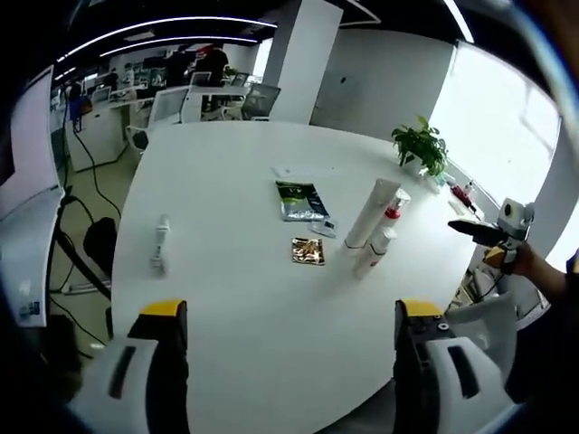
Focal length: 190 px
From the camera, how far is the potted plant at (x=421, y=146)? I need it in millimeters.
829mm
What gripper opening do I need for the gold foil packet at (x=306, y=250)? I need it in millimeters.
62mm
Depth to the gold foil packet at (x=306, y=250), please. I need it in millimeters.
377mm
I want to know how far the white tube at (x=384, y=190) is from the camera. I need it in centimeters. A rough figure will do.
28cm
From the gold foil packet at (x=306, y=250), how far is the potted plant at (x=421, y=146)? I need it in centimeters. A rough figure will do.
94cm
